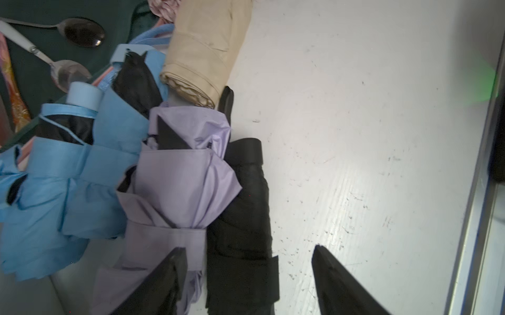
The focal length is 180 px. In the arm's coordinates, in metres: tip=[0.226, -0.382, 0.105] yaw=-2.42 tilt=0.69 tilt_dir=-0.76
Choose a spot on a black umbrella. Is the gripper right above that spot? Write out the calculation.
Black umbrella: pixel (240, 218)
Spot straight below the gripper: (253, 235)
Offset right in the picture: about -0.011 m
Offset up in the picture: about 0.012 m
Picture right, in the arm's axes = (cos(yaw), sin(yaw)) = (cos(-2.42), sin(-2.42)) = (-0.751, -0.661)
Picture up, in the arm's axes = (-sin(yaw), cos(yaw)) = (0.661, -0.751)
Move = offset right * picture right + offset up * picture up = -0.011 * (-0.751, -0.661) + 0.012 * (0.661, -0.751) = (0.016, -0.002) m
Target = tip + move = (0.226, -0.382) + (0.016, -0.002) = (0.242, -0.384) m
Length of the move = sqrt(0.016^2 + (-0.002)^2) = 0.016 m
Lined up (within 0.02 m)? 0.016 < 0.02, so yes
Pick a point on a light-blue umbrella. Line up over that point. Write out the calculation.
Light-blue umbrella: pixel (54, 190)
Spot straight below the gripper: (253, 235)
Offset right in the picture: about -0.175 m
Offset up in the picture: about 0.033 m
Picture right, in the arm's axes = (cos(yaw), sin(yaw)) = (cos(-2.42), sin(-2.42)) = (-0.751, -0.661)
Picture up, in the arm's axes = (-sin(yaw), cos(yaw)) = (0.661, -0.751)
Move = offset right * picture right + offset up * picture up = -0.175 * (-0.751, -0.661) + 0.033 * (0.661, -0.751) = (0.153, 0.091) m
Target = tip + move = (0.226, -0.382) + (0.153, 0.091) = (0.379, -0.291) m
Length of the move = sqrt(0.153^2 + 0.091^2) = 0.178 m
Lined up before moving (within 0.02 m)? 0.178 >= 0.02, so no
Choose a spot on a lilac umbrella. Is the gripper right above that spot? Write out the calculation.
Lilac umbrella: pixel (180, 174)
Spot straight below the gripper: (253, 235)
Offset right in the picture: about -0.057 m
Offset up in the picture: about 0.045 m
Picture right, in the arm's axes = (cos(yaw), sin(yaw)) = (cos(-2.42), sin(-2.42)) = (-0.751, -0.661)
Picture up, in the arm's axes = (-sin(yaw), cos(yaw)) = (0.661, -0.751)
Move = offset right * picture right + offset up * picture up = -0.057 * (-0.751, -0.661) + 0.045 * (0.661, -0.751) = (0.073, 0.004) m
Target = tip + move = (0.226, -0.382) + (0.073, 0.004) = (0.299, -0.378) m
Length of the move = sqrt(0.073^2 + 0.004^2) = 0.073 m
Lined up (within 0.02 m)? 0.073 >= 0.02, so no
